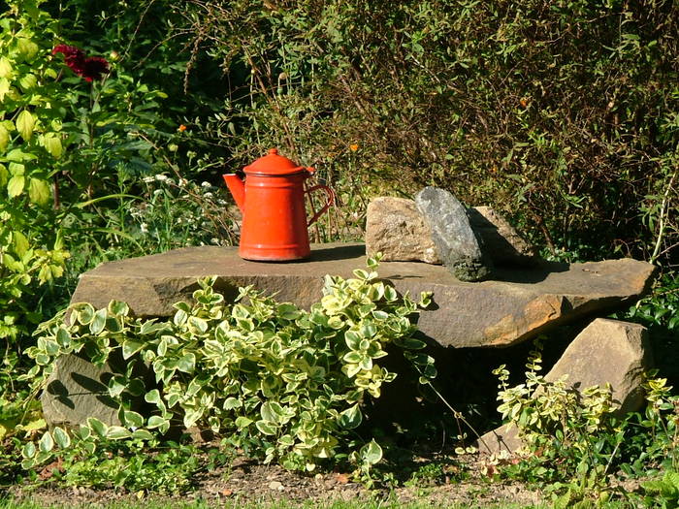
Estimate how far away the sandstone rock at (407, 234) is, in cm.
793.7
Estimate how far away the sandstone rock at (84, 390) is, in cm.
743.4
